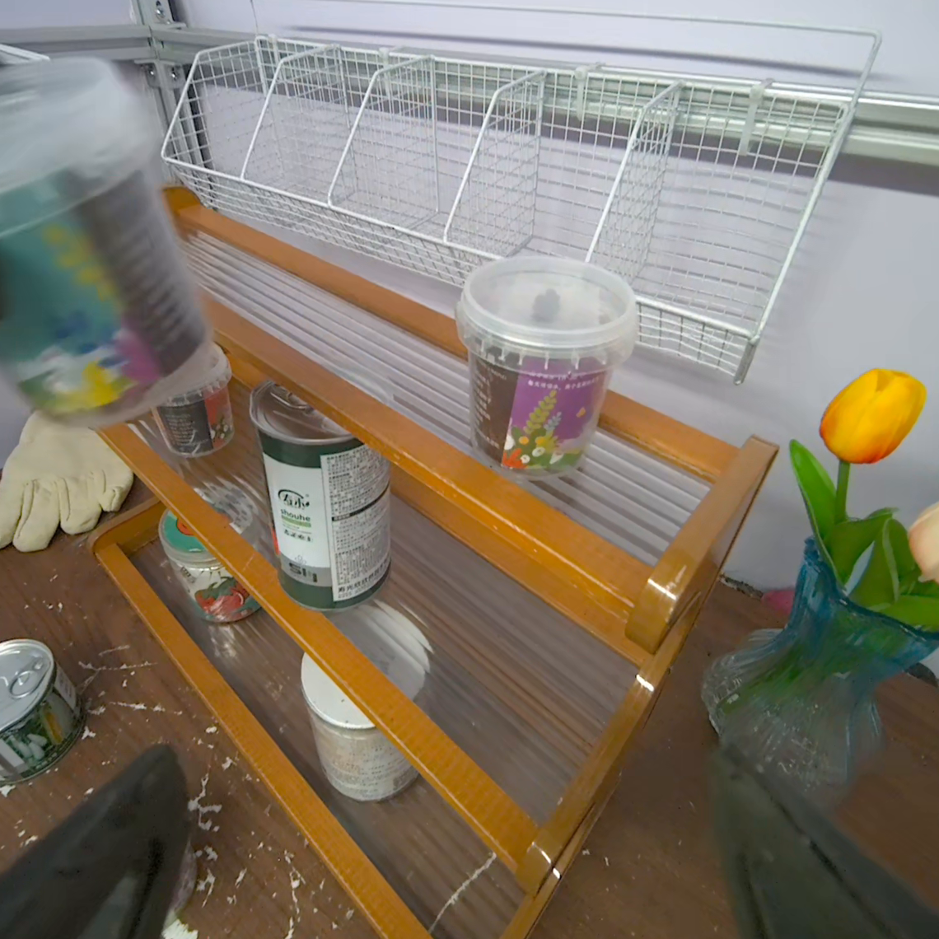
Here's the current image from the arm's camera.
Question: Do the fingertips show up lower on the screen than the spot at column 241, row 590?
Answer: Yes

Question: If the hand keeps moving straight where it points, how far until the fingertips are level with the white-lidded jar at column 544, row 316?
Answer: 140 mm

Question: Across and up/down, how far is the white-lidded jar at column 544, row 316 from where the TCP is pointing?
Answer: Right 36 mm, up 43 mm

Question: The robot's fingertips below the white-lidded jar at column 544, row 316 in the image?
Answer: Yes

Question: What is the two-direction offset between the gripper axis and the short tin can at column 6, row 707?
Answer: Left 312 mm, down 231 mm

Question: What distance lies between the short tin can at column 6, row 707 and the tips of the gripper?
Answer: 443 mm

